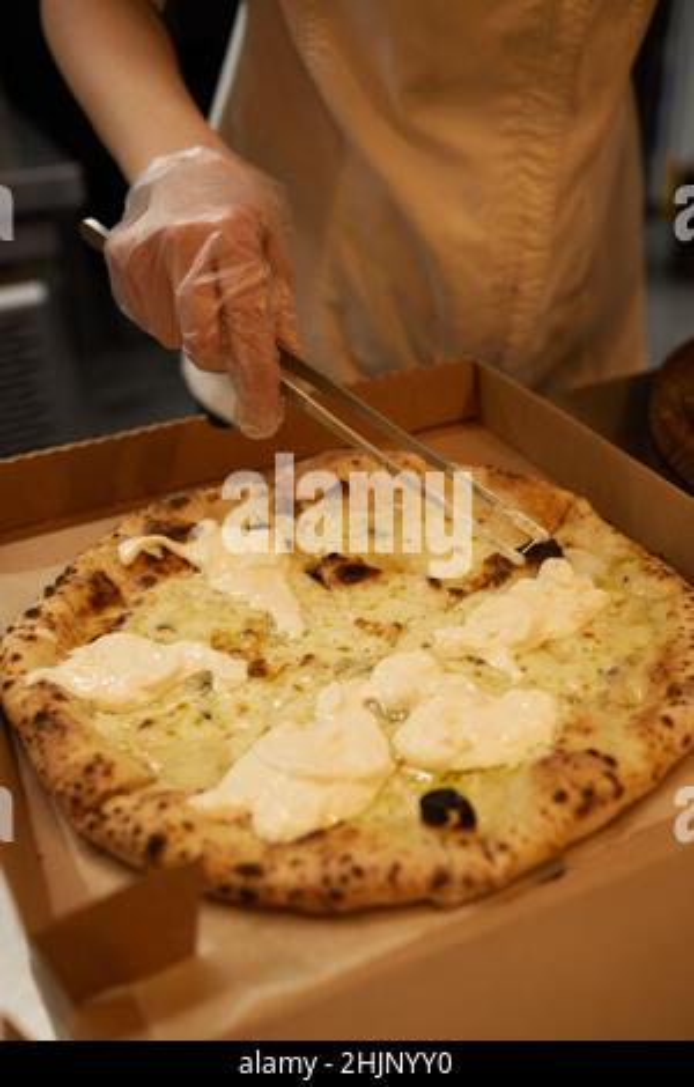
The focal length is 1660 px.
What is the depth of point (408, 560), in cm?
83.0
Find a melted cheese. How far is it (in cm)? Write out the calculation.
Pixel: (137, 669)
Endpoints: (28, 676), (244, 662)
Apparent size = sqrt((244 - 28)^2 + (676 - 662)^2) = 216 px
Physical size: about 9.8 cm
Depth = focal length * physical size / apparent size = 1660 * 9.8 / 216 = 75.3 cm
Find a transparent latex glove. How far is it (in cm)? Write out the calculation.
Pixel: (209, 271)
Endpoints: (167, 156), (267, 435)
Apparent size = sqrt((267 - 167)^2 + (435 - 156)^2) = 296 px
Physical size: about 14.3 cm
Depth = focal length * physical size / apparent size = 1660 * 14.3 / 296 = 80.2 cm
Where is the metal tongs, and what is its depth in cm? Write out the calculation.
Pixel: (378, 422)
Endpoints: (82, 223), (540, 542)
Apparent size = sqrt((540 - 82)^2 + (542 - 223)^2) = 558 px
Physical size: about 27.6 cm
Depth = focal length * physical size / apparent size = 1660 * 27.6 / 558 = 82.1 cm
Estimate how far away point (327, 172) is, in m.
0.997
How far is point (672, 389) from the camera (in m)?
0.921
